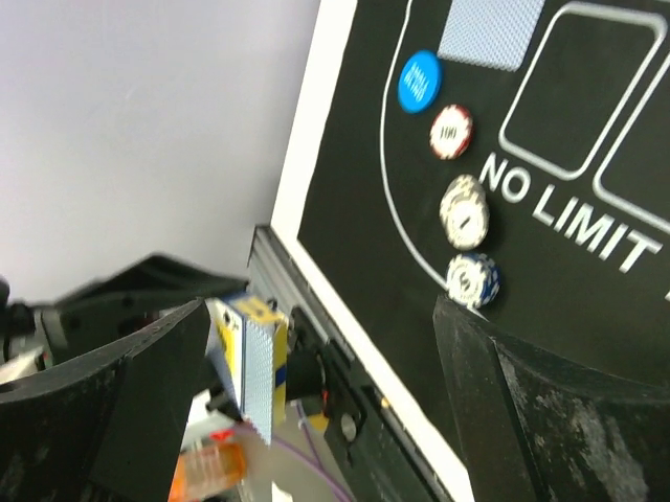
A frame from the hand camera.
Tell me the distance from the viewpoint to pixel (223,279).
Depth: 30.2 centimetres.
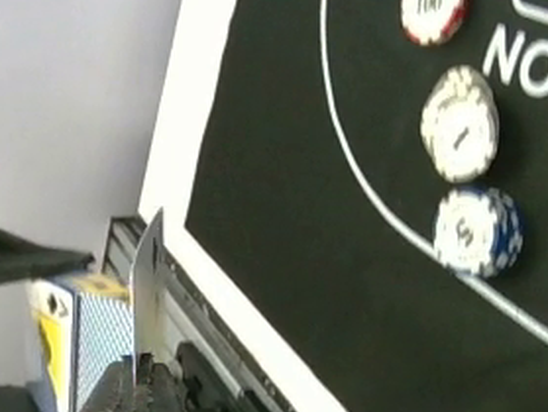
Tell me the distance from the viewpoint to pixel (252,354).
Depth: 57.1 centimetres.
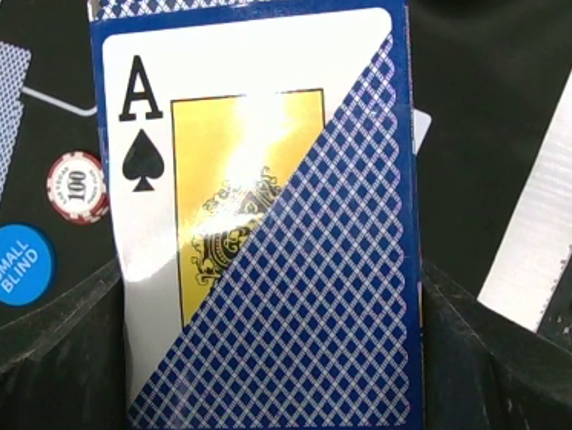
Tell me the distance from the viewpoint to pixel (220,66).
Depth: 12.2 centimetres.
